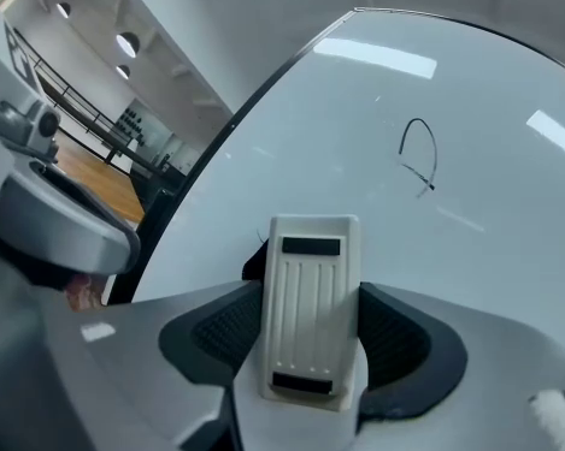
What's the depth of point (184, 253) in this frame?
187 millimeters

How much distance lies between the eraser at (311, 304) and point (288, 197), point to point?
91 millimeters

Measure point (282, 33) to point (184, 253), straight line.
2721 millimeters

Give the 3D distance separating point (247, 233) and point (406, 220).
129 millimeters

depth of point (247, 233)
162 millimeters

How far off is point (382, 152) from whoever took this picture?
131 millimeters

